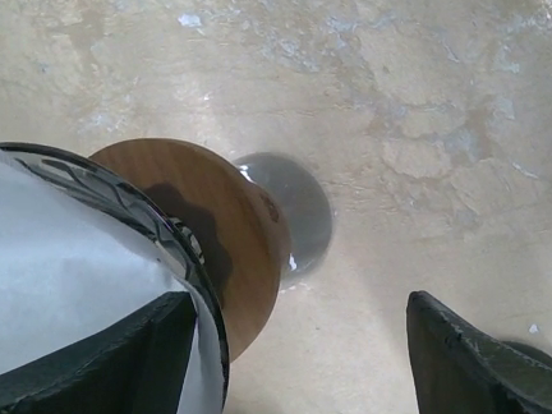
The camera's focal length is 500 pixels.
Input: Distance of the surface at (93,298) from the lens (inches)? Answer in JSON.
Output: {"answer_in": 5.8}
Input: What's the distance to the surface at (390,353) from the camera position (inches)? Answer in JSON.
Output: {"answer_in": 12.8}
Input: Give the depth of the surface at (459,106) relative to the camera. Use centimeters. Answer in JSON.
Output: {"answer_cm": 29.3}
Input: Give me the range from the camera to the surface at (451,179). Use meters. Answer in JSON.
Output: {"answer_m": 0.300}
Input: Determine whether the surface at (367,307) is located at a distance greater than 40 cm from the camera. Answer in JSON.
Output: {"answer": false}
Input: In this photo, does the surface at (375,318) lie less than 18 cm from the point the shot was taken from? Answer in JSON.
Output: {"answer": false}
